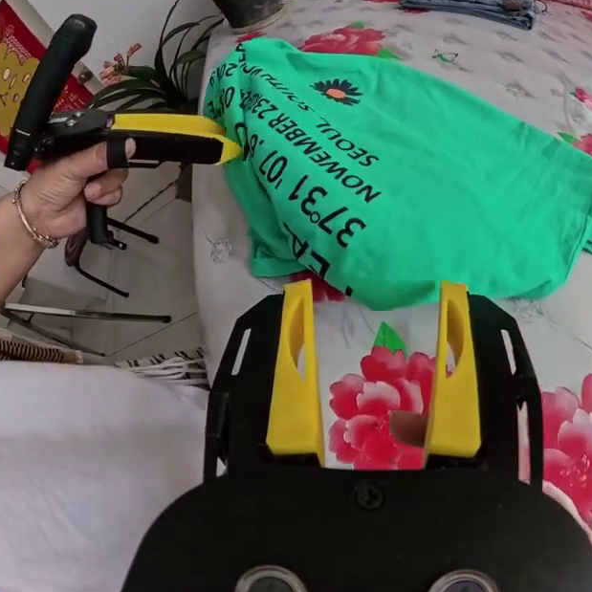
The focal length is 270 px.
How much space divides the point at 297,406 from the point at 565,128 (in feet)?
1.780

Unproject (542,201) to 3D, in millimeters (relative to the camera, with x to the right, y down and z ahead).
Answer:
(298, -120, 223)

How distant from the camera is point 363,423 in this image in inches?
10.08

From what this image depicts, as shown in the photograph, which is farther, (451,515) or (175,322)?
(175,322)

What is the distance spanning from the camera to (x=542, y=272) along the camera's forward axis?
20.7 cm

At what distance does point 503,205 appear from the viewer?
233mm

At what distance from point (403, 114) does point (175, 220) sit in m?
1.949

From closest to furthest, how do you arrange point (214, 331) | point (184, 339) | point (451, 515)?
point (451, 515) → point (214, 331) → point (184, 339)

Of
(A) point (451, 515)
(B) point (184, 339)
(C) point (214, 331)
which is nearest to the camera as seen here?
(A) point (451, 515)

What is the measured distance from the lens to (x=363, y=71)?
1.154 feet

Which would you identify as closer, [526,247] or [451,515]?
[451,515]

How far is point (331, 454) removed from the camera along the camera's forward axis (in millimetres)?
255

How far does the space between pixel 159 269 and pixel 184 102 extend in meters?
1.136

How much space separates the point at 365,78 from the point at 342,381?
0.461m

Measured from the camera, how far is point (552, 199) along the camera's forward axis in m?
0.218

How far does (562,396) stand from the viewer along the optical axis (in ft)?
0.576

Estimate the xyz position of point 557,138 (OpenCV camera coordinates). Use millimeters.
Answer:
(386, -250, 233)

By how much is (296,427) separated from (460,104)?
0.460m

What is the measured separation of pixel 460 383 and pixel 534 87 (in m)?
0.589

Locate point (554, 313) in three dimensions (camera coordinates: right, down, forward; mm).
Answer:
(275, 22, 199)

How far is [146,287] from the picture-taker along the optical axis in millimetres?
1878

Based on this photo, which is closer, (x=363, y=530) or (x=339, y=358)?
(x=363, y=530)

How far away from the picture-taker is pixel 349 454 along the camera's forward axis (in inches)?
9.90
